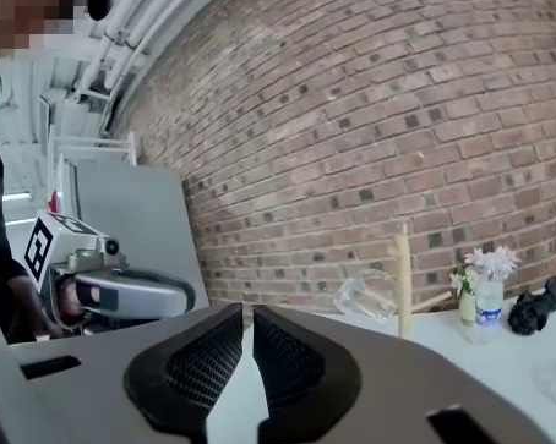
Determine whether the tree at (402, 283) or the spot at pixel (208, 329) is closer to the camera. The spot at pixel (208, 329) is the nearer one.
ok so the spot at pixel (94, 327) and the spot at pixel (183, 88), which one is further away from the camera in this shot The spot at pixel (183, 88) is deeper.
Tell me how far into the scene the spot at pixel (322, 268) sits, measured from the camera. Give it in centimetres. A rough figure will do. It's 66 cm away.
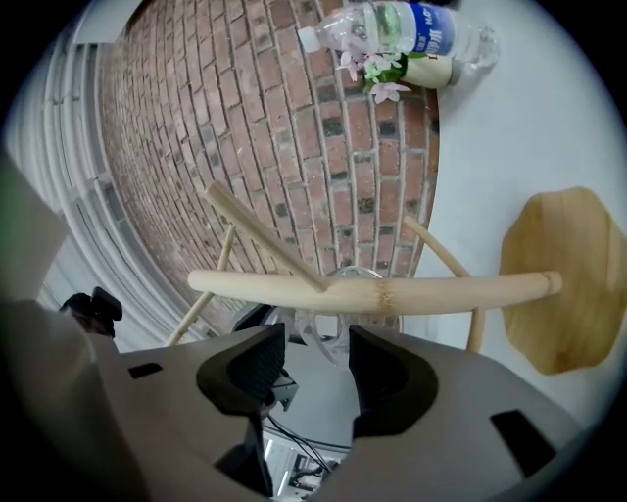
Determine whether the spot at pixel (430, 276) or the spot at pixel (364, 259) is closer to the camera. The spot at pixel (430, 276) is the nearer one.
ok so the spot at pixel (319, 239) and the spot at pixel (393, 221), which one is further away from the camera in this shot The spot at pixel (319, 239) is deeper.
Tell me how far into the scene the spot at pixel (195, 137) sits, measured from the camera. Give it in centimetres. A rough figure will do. It's 32 cm away.
